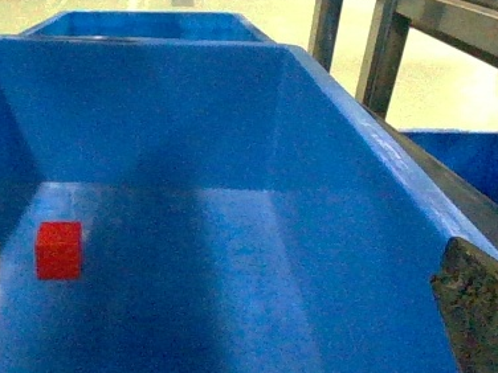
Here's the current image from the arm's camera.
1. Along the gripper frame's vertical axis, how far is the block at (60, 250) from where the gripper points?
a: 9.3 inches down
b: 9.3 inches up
a
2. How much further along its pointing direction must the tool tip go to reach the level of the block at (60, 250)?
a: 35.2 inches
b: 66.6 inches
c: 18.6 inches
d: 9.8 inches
d
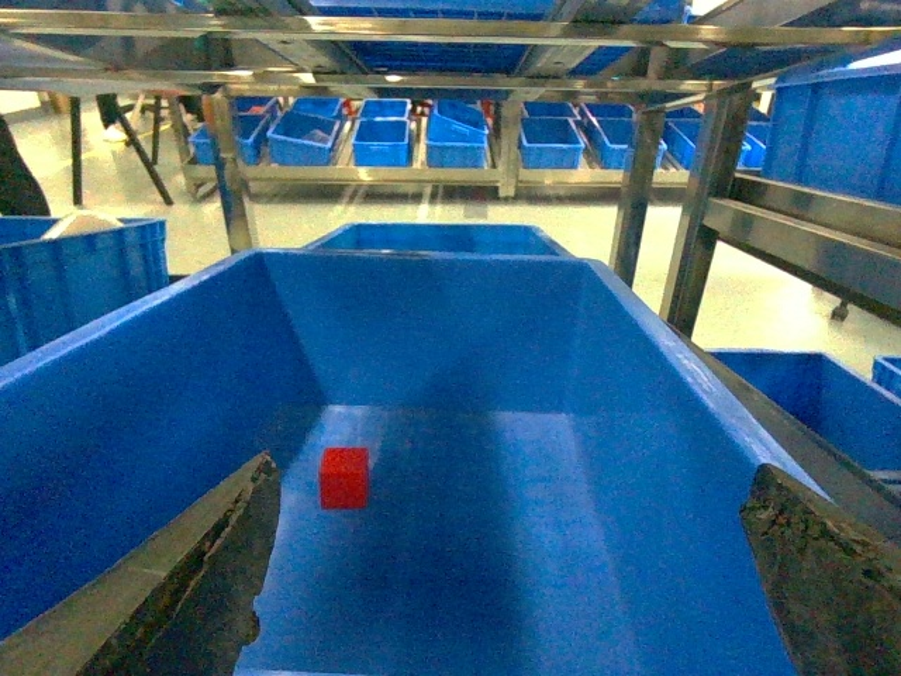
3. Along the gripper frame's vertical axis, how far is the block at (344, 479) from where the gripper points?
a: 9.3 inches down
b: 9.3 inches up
a
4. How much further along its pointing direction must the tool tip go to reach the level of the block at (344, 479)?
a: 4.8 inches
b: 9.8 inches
b
